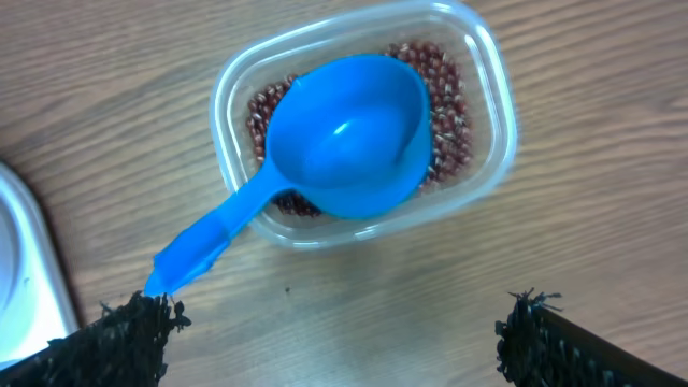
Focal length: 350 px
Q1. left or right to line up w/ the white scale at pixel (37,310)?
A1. left

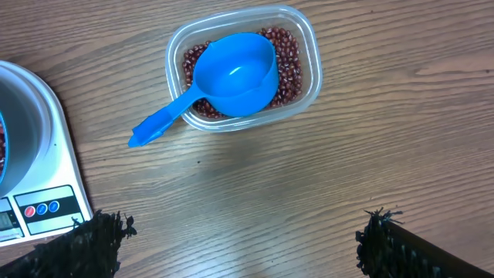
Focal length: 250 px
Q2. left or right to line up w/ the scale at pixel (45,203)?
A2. left

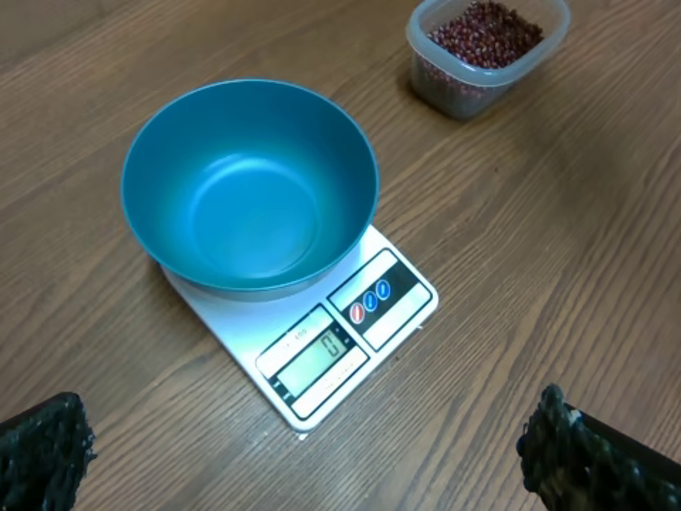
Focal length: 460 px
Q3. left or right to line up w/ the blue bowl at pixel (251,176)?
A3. left

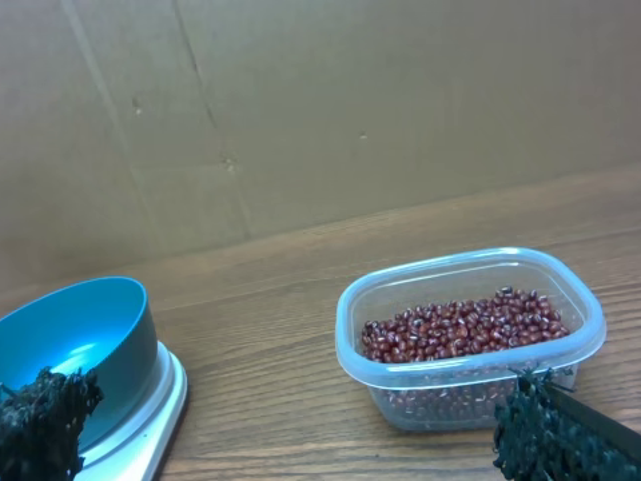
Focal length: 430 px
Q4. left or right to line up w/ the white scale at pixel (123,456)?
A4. left

